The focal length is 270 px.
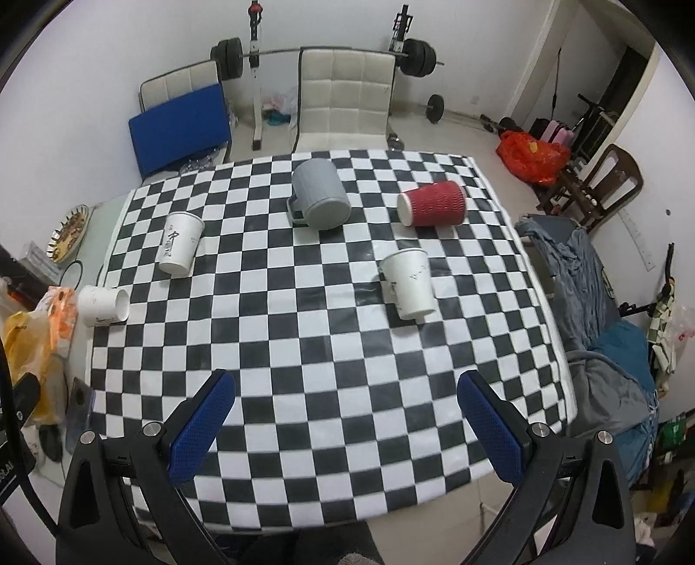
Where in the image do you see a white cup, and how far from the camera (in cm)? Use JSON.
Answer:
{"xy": [408, 283], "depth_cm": 34.5}

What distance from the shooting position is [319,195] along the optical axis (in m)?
0.378

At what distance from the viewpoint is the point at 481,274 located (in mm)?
432

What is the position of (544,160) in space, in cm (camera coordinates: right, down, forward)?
(156.1, -104.9, 146.7)

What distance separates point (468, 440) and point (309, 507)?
0.776ft

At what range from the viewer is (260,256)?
40.5 cm

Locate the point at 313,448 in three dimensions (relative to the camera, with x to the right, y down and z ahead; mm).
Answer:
(-41, 195, 297)

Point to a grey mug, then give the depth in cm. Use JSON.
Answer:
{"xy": [319, 199], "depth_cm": 37.6}

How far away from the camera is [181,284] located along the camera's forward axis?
0.372 meters

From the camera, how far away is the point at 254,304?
14.65 inches

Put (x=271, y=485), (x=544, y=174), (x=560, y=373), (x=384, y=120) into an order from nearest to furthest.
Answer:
(x=271, y=485) < (x=560, y=373) < (x=384, y=120) < (x=544, y=174)

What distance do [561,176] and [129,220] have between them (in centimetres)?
234.0

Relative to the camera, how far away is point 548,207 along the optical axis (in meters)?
1.622

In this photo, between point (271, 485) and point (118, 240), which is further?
point (118, 240)

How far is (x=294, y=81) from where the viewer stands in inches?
60.80

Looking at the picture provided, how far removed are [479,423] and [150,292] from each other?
46.8 cm

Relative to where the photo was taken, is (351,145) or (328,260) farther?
(351,145)

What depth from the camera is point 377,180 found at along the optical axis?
50.2cm

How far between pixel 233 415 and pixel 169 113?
1176 millimetres

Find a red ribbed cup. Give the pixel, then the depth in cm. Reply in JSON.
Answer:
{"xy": [432, 203], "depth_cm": 40.5}
